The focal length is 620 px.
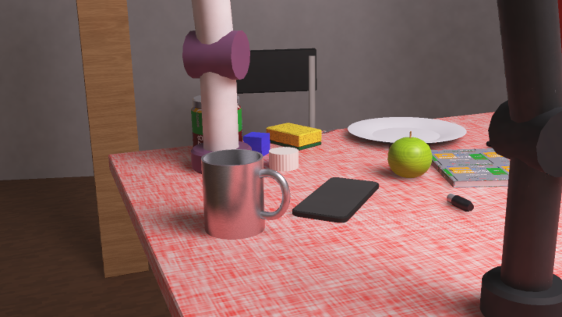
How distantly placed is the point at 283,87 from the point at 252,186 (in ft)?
6.21

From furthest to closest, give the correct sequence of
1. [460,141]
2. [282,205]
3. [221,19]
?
1. [460,141]
2. [221,19]
3. [282,205]

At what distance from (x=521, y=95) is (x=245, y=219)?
0.35 meters

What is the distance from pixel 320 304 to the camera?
1.896 ft

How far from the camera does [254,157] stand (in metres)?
0.76

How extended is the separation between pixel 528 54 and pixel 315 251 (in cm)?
32.4

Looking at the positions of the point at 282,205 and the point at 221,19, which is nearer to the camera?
the point at 282,205

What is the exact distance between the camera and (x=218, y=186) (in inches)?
28.02

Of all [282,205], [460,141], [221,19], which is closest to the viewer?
[282,205]

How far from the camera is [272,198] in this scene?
2.834 ft

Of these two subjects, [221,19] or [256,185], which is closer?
[256,185]

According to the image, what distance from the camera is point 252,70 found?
2.55 m

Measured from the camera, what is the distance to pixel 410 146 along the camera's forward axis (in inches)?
36.03

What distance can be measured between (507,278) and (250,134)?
2.045 feet

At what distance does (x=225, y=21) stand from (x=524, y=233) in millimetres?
568

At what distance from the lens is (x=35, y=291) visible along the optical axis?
2341 mm

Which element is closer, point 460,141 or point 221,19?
point 221,19

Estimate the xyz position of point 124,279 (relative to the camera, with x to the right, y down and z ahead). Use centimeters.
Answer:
(-62.1, 47.7, 243.2)

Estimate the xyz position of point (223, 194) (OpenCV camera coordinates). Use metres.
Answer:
(-0.067, 0.041, 0.713)

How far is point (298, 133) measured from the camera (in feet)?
3.64

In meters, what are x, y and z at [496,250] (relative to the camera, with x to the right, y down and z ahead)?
(0.238, 0.101, 0.687)

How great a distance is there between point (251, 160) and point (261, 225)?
8.2cm

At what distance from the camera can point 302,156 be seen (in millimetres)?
1072
